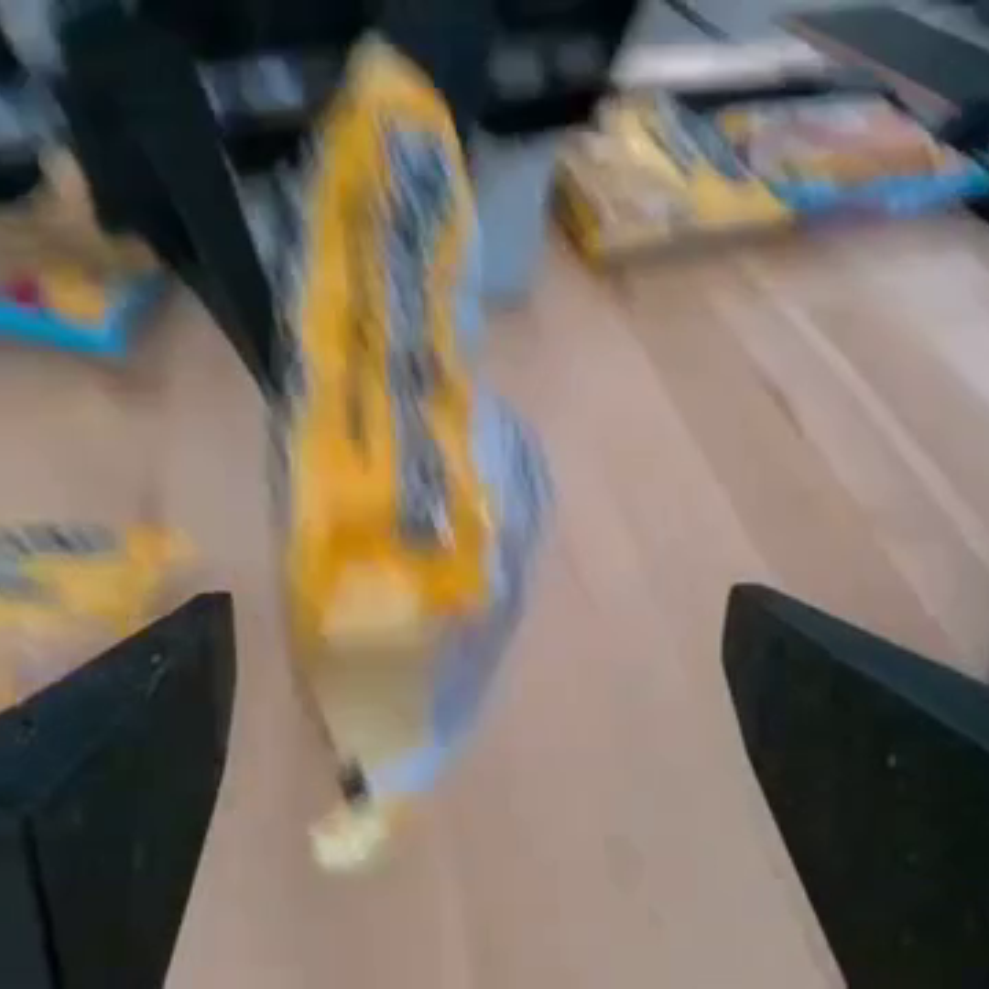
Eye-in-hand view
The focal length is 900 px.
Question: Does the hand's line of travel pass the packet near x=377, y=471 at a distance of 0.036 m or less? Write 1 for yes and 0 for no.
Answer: 1

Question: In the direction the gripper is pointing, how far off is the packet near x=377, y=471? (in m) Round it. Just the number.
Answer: 0.03

